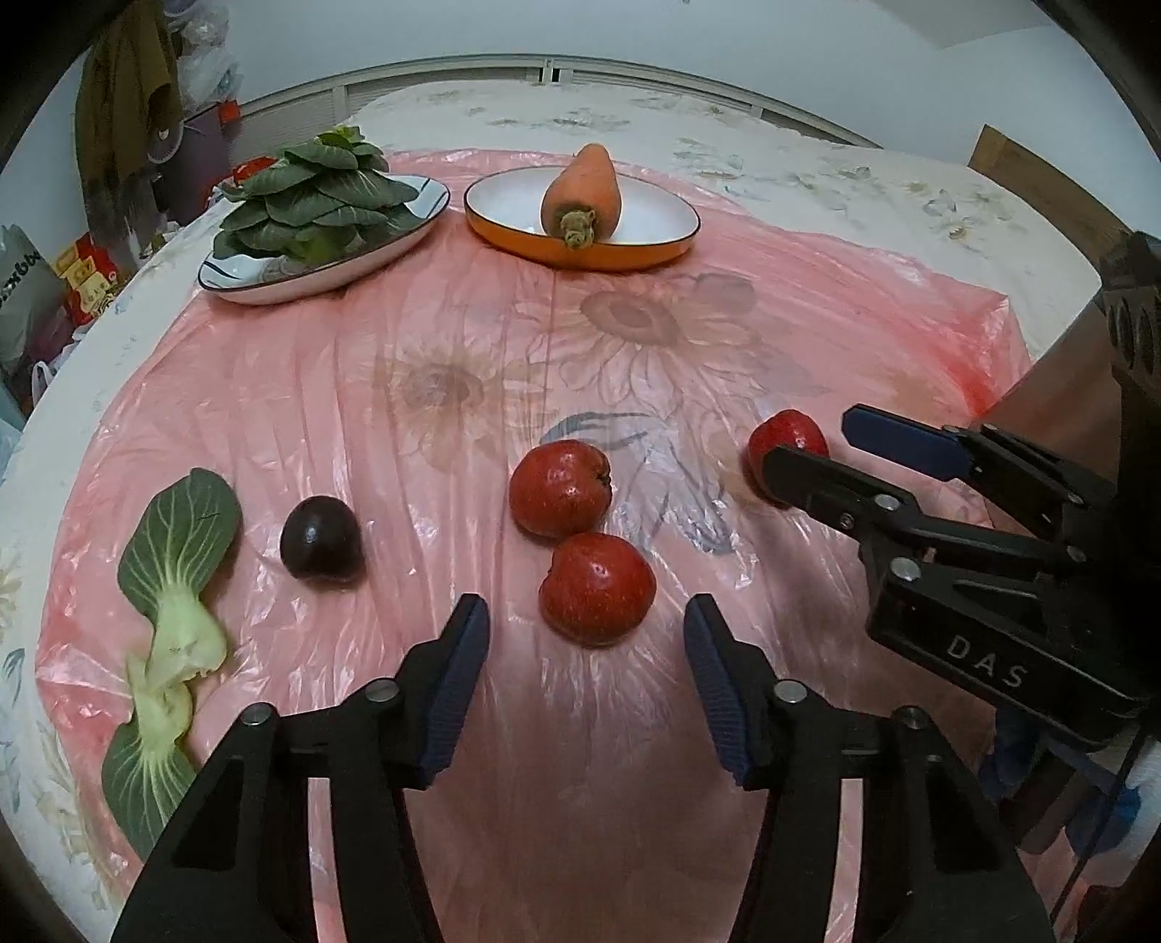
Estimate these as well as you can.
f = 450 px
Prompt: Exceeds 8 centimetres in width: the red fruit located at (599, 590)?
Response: nope

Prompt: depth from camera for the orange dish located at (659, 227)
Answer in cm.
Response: roughly 27.6 centimetres

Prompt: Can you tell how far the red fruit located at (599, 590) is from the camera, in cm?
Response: roughly 12.2 centimetres

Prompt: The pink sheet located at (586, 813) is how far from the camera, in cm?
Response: roughly 10.1 centimetres

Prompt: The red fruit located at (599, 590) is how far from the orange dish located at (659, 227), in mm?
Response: roughly 270 millimetres

